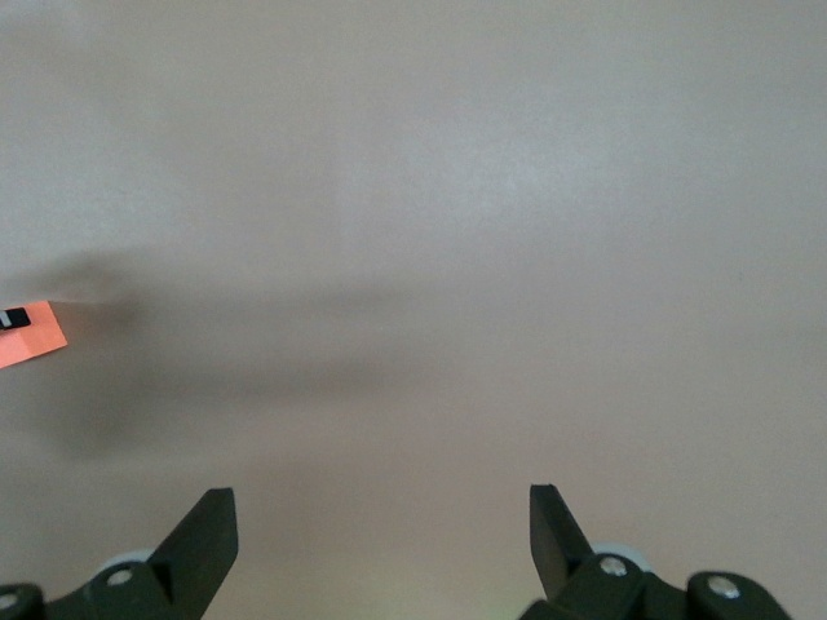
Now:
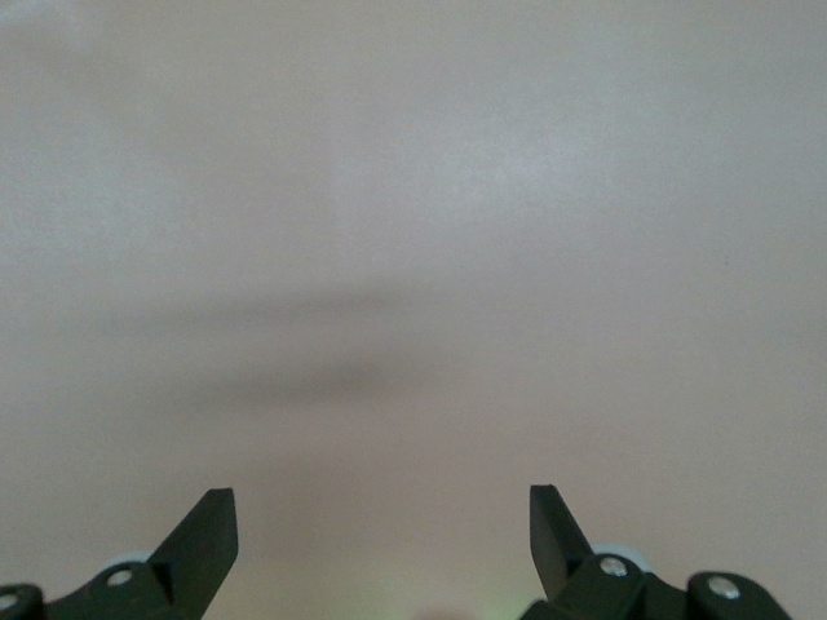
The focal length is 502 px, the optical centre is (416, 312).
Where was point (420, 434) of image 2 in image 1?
[423, 447]
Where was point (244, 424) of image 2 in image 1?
[243, 433]
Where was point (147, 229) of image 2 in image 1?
[147, 232]
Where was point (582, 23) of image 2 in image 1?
[597, 30]
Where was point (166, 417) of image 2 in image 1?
[162, 425]
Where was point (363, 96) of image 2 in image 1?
[371, 100]
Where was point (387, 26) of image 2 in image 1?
[396, 29]
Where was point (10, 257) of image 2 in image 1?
[6, 258]
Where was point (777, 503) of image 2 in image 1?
[787, 524]
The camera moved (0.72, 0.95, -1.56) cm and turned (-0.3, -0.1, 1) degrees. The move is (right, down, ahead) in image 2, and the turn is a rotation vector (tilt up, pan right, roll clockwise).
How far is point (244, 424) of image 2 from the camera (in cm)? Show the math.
Same point in image 1: (243, 433)
Lens distortion: small
Without the rotation = (243, 433) rotated by (0.3, 0.1, -1) degrees = (246, 433)
Disparity in y = 433 - 424 = 9 px, too small to triangulate
Depth by eye ~ 66.7 cm
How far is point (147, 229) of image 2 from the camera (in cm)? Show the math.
Same point in image 1: (147, 232)
Lens distortion: small
Without the rotation = (147, 232) rotated by (0.3, 0.1, -1) degrees = (147, 234)
Disparity in y = 234 - 229 = 5 px, too small to triangulate
Depth by eye ~ 62.3 cm
